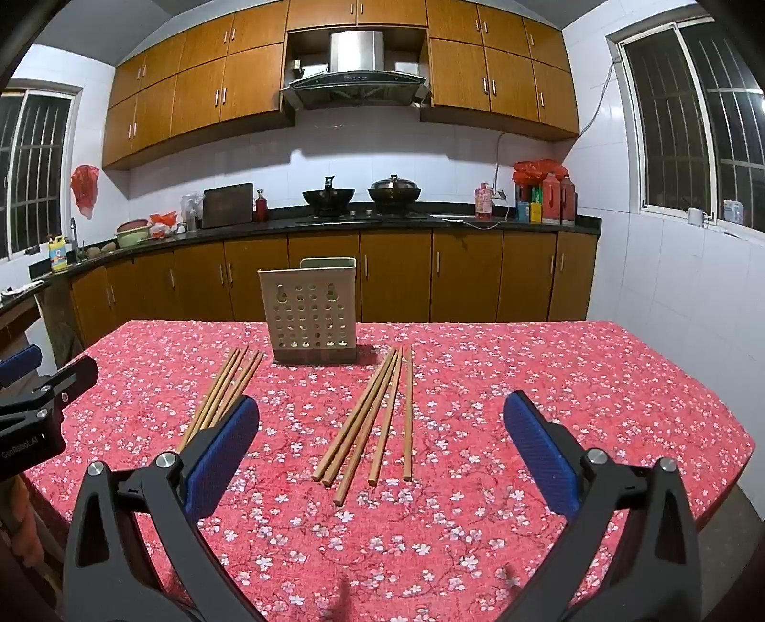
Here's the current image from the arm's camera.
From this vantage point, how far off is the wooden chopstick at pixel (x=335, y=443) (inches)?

10.5 in.

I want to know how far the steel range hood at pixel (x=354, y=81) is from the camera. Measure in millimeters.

About 1291 mm from the camera.

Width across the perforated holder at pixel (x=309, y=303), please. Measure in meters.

About 0.126 m, judging by the image.

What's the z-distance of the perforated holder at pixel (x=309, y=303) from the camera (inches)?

The camera is 15.3 in from the perforated holder at pixel (x=309, y=303).

